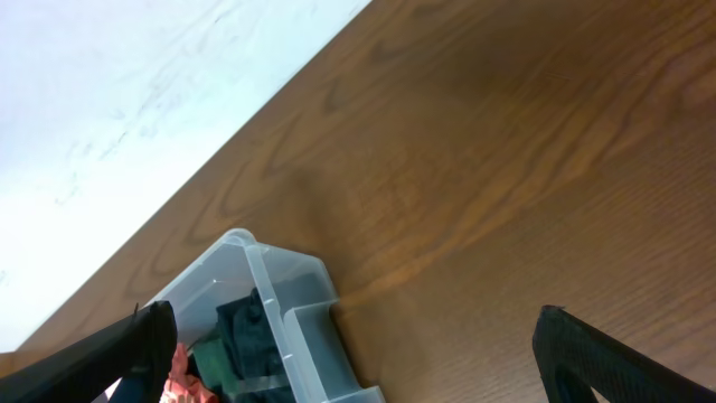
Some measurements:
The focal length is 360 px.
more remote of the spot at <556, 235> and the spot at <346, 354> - The spot at <346, 354>
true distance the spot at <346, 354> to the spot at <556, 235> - 10.2 inches
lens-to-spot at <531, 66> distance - 14.6 inches
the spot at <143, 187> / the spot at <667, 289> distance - 27.7 inches
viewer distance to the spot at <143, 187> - 24.5 inches
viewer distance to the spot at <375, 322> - 16.2 inches
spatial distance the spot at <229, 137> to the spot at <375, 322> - 15.3 inches
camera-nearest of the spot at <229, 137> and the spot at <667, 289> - The spot at <667, 289>
